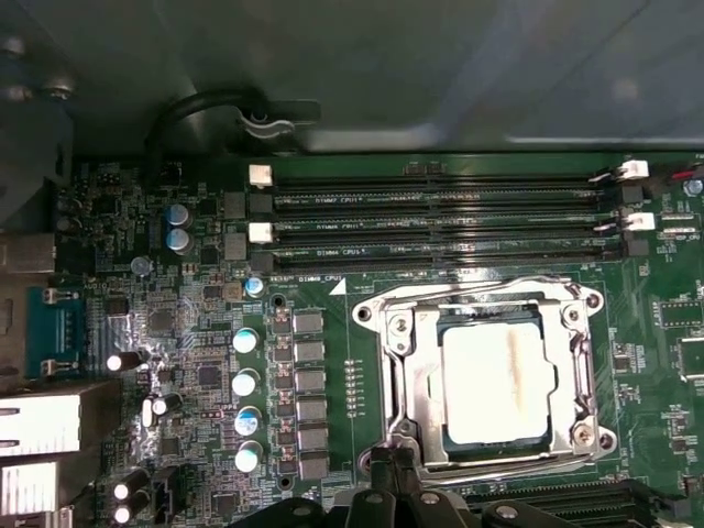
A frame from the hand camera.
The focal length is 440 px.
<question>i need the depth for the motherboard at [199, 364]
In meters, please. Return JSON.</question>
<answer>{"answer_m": 0.159}</answer>
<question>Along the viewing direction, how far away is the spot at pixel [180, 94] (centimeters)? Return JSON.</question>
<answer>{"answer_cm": 12.6}</answer>
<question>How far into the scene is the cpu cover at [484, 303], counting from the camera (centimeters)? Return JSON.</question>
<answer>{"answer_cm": 16.8}</answer>
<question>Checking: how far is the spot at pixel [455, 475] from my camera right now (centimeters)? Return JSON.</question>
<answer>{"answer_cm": 16.3}</answer>
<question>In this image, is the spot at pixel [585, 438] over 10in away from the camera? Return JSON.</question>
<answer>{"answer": false}</answer>
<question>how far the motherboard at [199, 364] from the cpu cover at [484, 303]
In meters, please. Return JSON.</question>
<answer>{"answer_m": 0.110}</answer>
